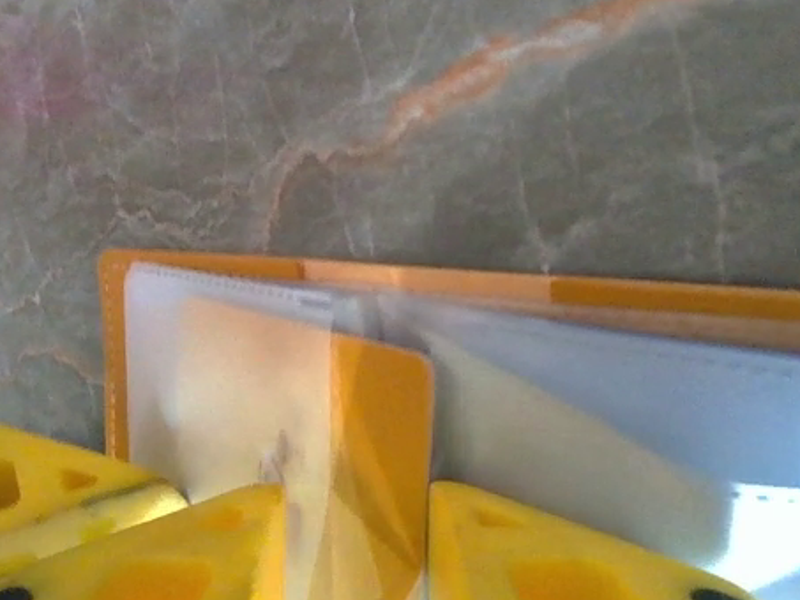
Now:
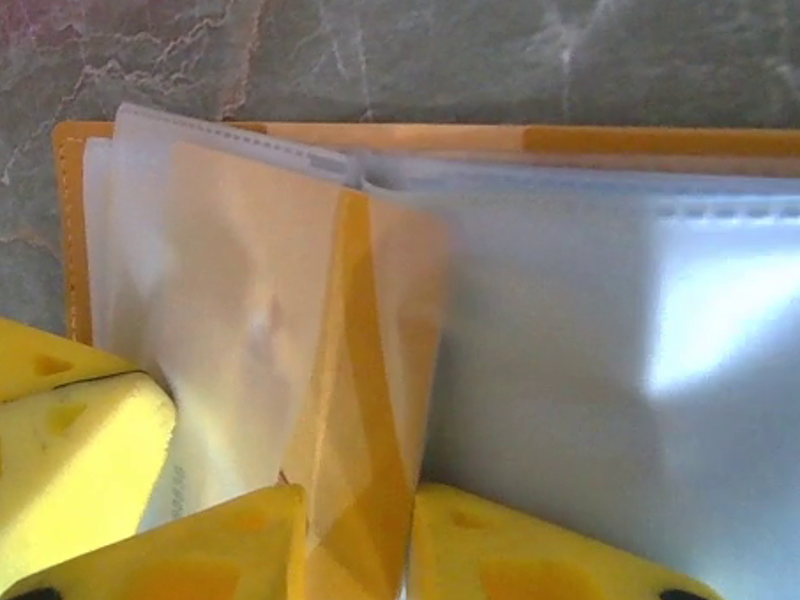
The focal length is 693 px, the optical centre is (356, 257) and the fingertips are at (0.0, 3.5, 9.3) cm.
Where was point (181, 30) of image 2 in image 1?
[208, 193]
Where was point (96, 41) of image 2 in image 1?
[130, 191]
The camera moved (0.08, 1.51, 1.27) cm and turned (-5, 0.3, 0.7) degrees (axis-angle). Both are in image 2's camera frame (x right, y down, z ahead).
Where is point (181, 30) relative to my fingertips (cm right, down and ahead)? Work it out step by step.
Same point in image 1: (208, 193)
Lens distortion: small
Without the rotation = (208, 193) rotated by (5, -0.3, -0.7) degrees = (201, 133)
Disparity in y = 133 - 30 = 103 px
Pixels from centre = 133 - 257 = -124 px
Depth = (focal length · move down - pixels from centre · move ahead) / disparity = (693 · 1.51 - (-124) · 1.27) / 103 = (1046.43 - (-157.48)) / 103 = 1203.91 / 103 = 11.7 cm
Right of the camera = (x - centre x) · depth / focal length = (181 - 356) · 11.7 / 693 = -3.0 cm
Down from the camera = (y - centre y) · depth / focal length = (30 - 257) · 11.7 / 693 = -3.8 cm
Offset = (right, down, depth) - fingertips = (-3.0, -3.8, 11.7) - (0.0, 3.5, 9.3) = (-3.0, -7.3, 2.4) cm
Would the fingertips close on that exact spot? no
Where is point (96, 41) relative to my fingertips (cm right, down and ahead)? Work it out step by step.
Same point in image 1: (130, 191)
Lens distortion: small
Without the rotation = (130, 191) rotated by (5, -0.3, -0.7) degrees = (122, 132)
Disparity in y = 132 - 41 = 91 px
Pixels from centre = 132 - 257 = -125 px
Depth = (focal length · move down - pixels from centre · move ahead) / disparity = (693 · 1.51 - (-125) · 1.27) / 91 = (1046.43 - (-158.75)) / 91 = 1205.18 / 91 = 13.2 cm
Right of the camera = (x - centre x) · depth / focal length = (96 - 356) · 13.2 / 693 = -5.0 cm
Down from the camera = (y - centre y) · depth / focal length = (41 - 257) · 13.2 / 693 = -4.1 cm
Offset = (right, down, depth) - fingertips = (-5.0, -4.1, 13.2) - (0.0, 3.5, 9.3) = (-5.0, -7.6, 3.9) cm
Would the fingertips close on that exact spot? no
